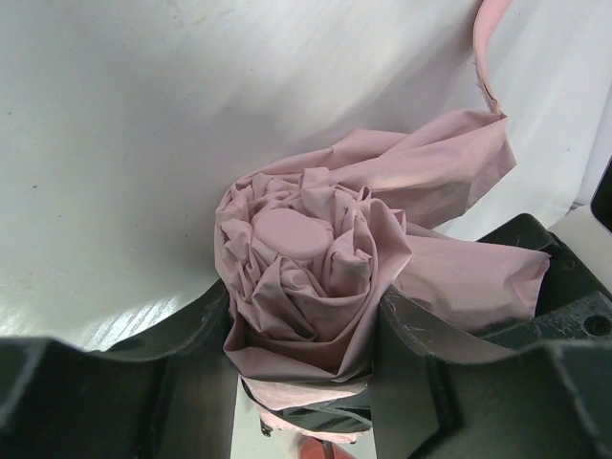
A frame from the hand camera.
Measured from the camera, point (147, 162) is 11.4 cm away.
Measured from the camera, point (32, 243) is 10.0 cm away.
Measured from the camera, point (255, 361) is 10.9 cm away.
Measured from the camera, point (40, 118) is 9.1 cm away.
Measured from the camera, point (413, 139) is 16.7 cm away.
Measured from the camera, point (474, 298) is 15.6 cm away.
